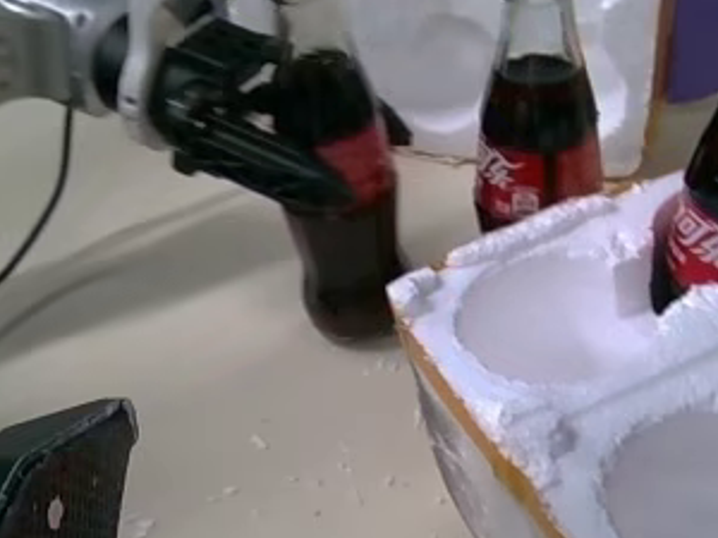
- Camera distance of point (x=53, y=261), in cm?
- About 54.8 cm.
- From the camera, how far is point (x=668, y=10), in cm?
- That's 50.4 cm.
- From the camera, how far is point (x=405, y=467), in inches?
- The camera is 15.9 in from point (x=405, y=467).
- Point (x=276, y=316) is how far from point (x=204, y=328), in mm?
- Somewhere around 38 mm.
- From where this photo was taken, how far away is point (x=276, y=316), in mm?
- 489 mm, roughly.
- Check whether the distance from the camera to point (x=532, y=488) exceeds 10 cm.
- Yes.
